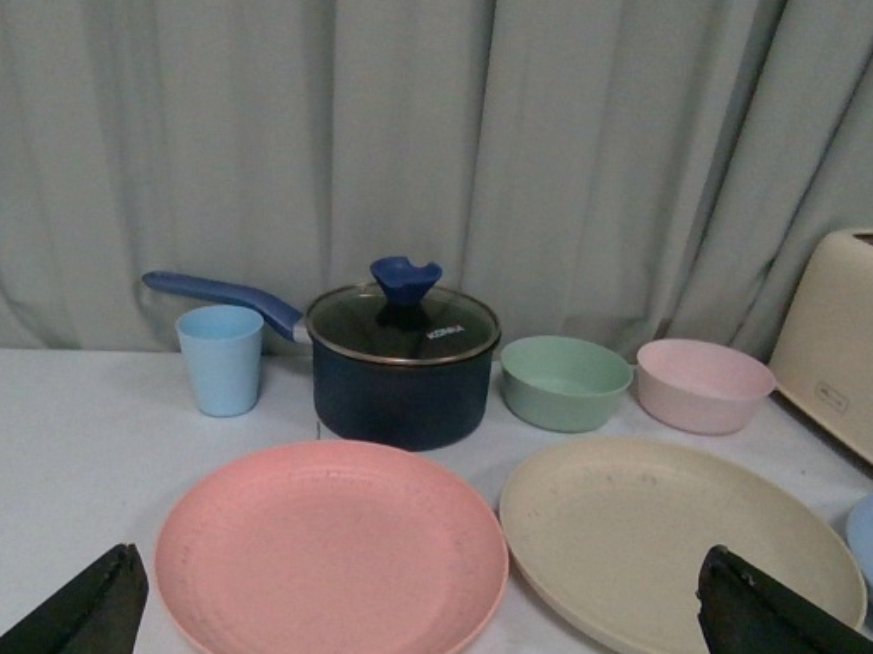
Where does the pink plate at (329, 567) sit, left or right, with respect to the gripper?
left
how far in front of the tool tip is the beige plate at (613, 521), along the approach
315 millimetres
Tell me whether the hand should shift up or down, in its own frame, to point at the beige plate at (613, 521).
down
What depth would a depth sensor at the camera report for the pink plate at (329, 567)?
464 millimetres
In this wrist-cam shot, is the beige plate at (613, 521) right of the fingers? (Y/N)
Y
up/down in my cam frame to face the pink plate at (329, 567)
down
